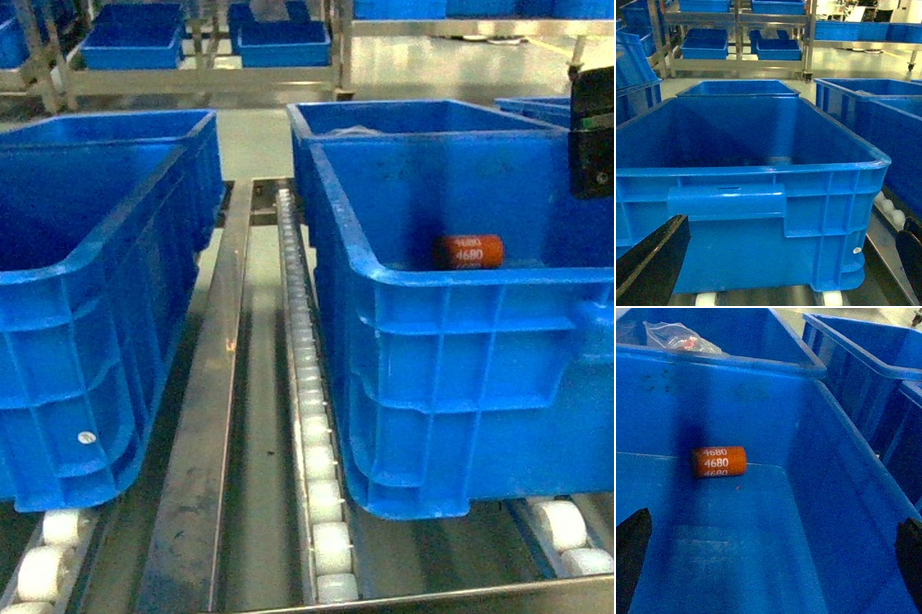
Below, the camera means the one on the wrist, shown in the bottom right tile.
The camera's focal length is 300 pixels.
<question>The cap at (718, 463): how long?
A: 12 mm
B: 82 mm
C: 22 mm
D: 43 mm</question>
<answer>B</answer>
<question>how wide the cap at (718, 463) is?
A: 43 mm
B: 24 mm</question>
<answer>A</answer>
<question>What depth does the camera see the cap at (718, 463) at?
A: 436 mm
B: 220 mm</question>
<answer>A</answer>
